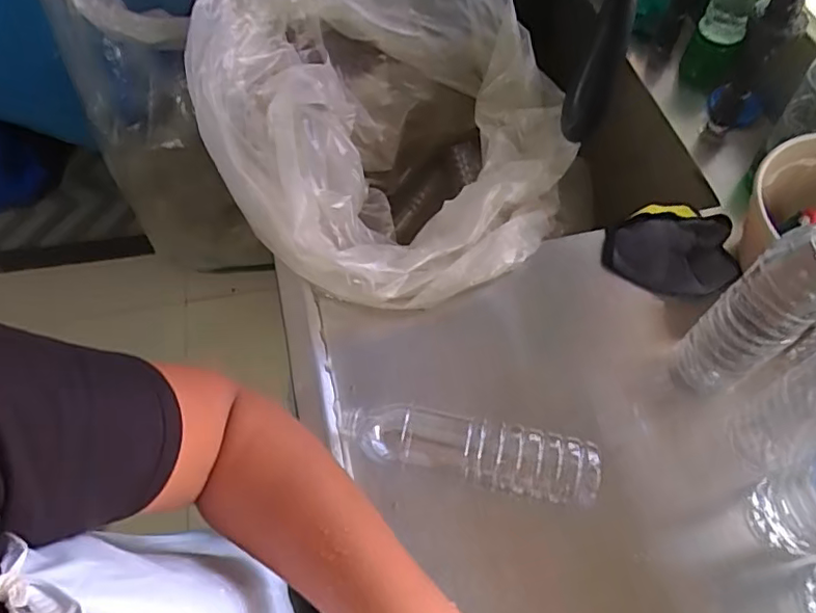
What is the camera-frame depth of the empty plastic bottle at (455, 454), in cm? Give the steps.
Opposite edges: (340, 421), (601, 478)
True size parallel to the image plane: about 21.9 cm
Size in the image = sqrt((601 - 340)^2 + (478 - 421)^2) = 267 px
Focal length: about 590 px
Distance from the camera = focal length * true size / size in the image = 590 * 21.9 / 267 = 48.4 cm
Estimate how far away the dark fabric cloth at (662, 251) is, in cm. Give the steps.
Opposite edges: (601, 262), (737, 262)
True size parallel to the image plane: about 13.9 cm
Size in the image = 737 - 601 = 136 px
Distance from the camera = focal length * true size / size in the image = 590 * 13.9 / 136 = 60.3 cm
